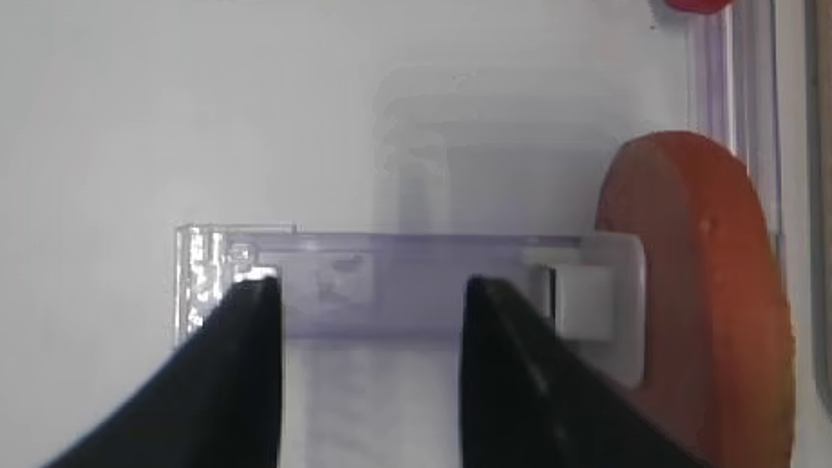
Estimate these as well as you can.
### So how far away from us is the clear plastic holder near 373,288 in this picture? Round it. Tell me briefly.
Approximately 28 centimetres.

